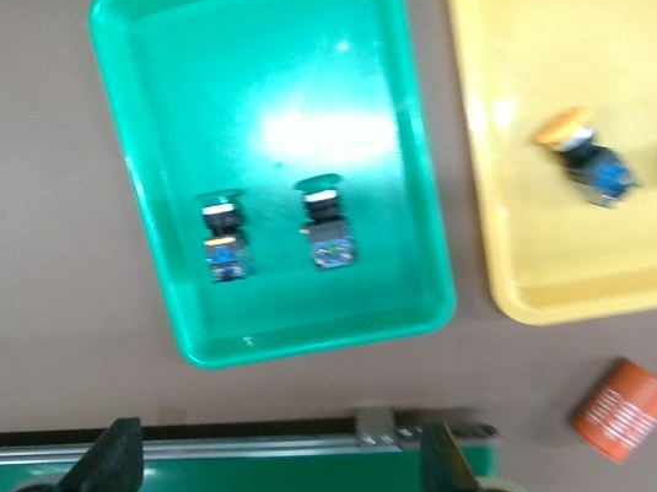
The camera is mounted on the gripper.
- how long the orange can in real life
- That's around 8.0 cm.
